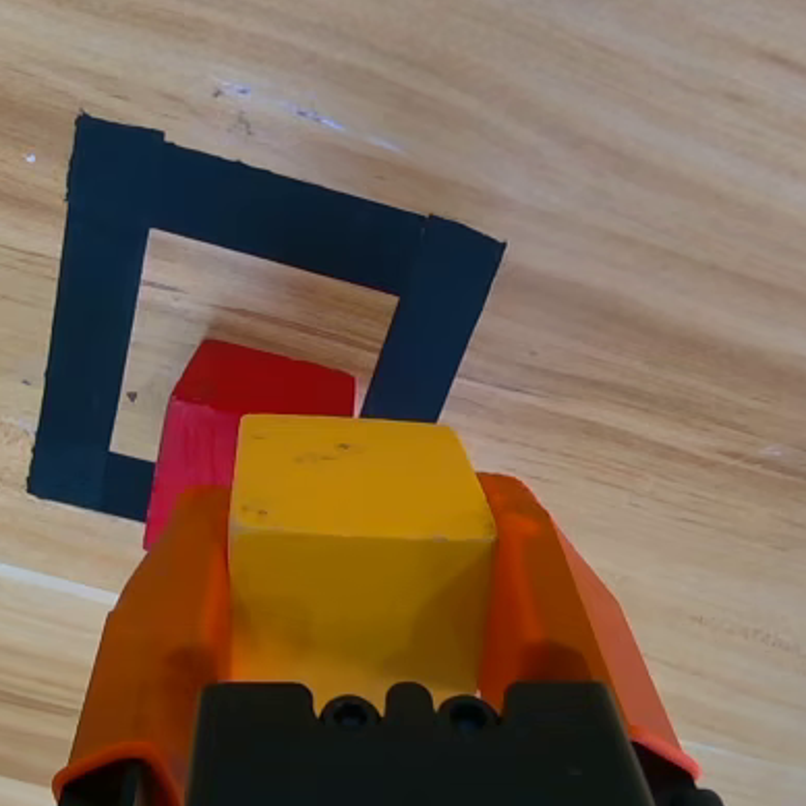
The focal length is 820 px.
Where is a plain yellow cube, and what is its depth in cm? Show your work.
Location: (361, 516)
Edges: (231, 559), (490, 568)
Size in the image = sqrt((490 - 231)**2 + (568 - 559)**2) = 259 px
Real size ~ 3.9 cm
Depth = focal length * real size / size in the image = 820 * 3.9 / 259 = 12.3 cm
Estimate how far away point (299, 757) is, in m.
0.074
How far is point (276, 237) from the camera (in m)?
0.193
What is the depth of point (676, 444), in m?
0.211
